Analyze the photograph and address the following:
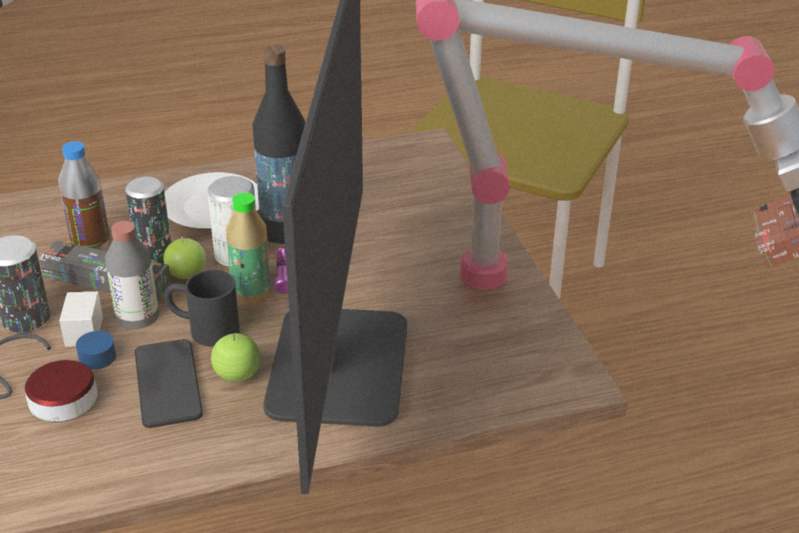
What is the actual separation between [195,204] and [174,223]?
0.054 m

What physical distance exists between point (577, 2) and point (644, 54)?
1269 millimetres

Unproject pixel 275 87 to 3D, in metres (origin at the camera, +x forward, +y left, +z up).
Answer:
(1.617, 0.172, 0.249)

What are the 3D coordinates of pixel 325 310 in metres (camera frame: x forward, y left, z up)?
(1.313, 0.083, -0.049)

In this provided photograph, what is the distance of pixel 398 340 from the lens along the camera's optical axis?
155.5 cm

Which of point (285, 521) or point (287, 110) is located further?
point (285, 521)

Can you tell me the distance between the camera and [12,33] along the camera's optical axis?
4179 millimetres

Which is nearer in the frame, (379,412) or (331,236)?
(331,236)

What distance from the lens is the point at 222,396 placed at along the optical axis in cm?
147.9

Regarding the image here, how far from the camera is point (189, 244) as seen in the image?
5.425 feet

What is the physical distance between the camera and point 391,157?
6.399 feet

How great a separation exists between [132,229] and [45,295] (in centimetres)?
17.0

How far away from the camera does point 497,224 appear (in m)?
1.611

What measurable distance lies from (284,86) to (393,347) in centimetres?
39.8

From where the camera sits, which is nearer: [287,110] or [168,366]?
[168,366]

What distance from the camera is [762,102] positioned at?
5.033ft

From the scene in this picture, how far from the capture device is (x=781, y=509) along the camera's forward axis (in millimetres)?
2399

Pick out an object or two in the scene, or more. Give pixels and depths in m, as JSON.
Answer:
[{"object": "box", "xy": [80, 316], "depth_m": 1.535}, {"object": "can", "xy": [61, 391], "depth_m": 1.435}]
